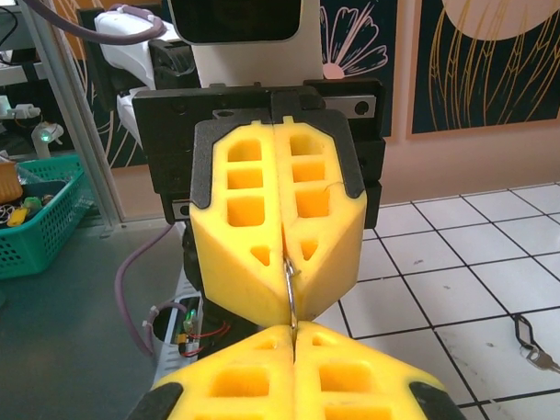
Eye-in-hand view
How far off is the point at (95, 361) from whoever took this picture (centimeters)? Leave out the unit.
44.4
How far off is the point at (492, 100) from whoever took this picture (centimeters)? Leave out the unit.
70.6
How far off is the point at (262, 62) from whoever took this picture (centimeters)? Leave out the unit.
15.4
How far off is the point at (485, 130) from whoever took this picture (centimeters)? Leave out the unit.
73.3
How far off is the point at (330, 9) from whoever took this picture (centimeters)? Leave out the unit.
61.1
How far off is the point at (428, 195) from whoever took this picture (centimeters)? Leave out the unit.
77.9
